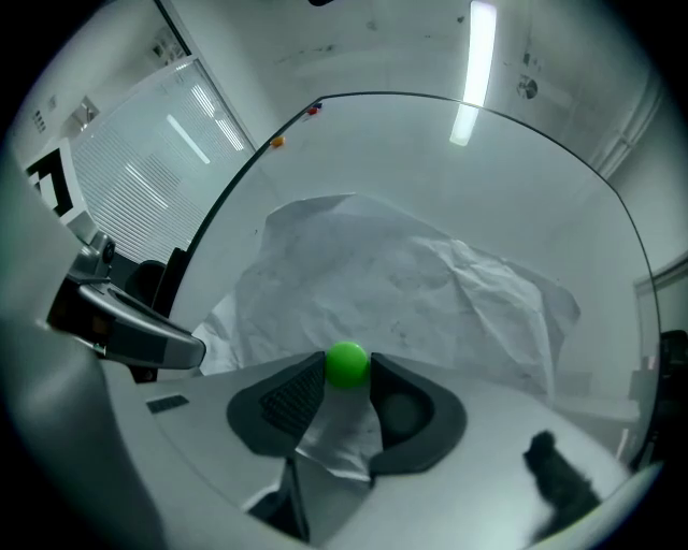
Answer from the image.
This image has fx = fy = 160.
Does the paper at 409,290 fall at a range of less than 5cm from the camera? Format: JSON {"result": false}
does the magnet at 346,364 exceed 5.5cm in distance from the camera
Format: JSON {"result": true}
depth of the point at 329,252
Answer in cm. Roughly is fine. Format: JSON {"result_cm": 14}
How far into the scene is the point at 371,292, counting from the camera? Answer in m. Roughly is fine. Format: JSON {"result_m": 0.12}
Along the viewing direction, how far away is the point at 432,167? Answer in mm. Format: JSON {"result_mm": 159}
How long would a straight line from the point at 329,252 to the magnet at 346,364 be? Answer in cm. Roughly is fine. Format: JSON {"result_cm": 9}
